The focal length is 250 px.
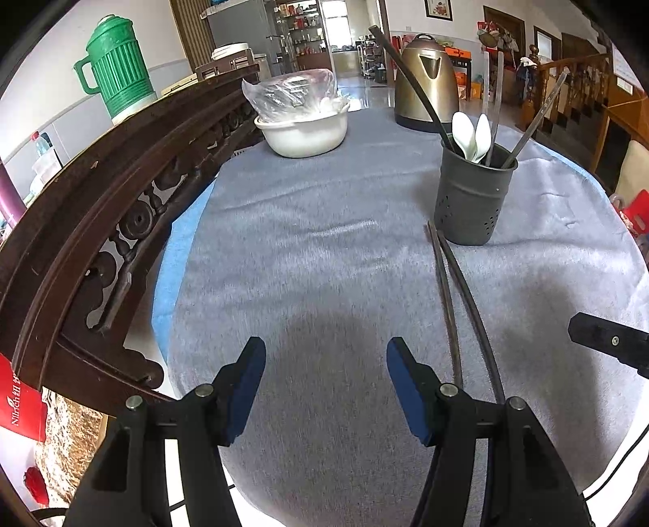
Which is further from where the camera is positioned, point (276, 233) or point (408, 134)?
point (408, 134)

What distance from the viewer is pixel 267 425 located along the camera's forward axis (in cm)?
16.6

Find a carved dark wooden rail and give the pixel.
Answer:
(102, 195)

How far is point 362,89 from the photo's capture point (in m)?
3.178

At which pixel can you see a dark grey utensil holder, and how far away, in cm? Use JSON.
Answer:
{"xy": [471, 203], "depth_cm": 19.7}

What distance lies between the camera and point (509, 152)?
174 mm

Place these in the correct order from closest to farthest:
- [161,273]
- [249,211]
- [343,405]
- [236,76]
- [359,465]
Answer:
[359,465] → [343,405] → [161,273] → [249,211] → [236,76]

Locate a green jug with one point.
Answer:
(118, 73)

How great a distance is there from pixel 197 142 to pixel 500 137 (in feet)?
2.247

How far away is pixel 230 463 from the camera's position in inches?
5.84

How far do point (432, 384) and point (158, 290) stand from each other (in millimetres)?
314

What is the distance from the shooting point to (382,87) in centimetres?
321.4

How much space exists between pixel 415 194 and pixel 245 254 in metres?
0.229

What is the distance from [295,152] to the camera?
402 mm

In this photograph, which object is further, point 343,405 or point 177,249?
point 177,249

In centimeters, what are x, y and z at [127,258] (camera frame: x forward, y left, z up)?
(27.6, 28.2, 2.9)

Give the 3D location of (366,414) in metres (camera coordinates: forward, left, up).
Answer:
(0.162, -0.031, -0.100)

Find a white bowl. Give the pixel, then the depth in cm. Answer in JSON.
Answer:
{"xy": [304, 134], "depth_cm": 36.3}

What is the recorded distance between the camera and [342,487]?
13.0 centimetres

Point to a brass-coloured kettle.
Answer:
(424, 85)

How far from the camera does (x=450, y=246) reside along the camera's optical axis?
239 millimetres

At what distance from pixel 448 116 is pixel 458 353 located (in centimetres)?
49.4
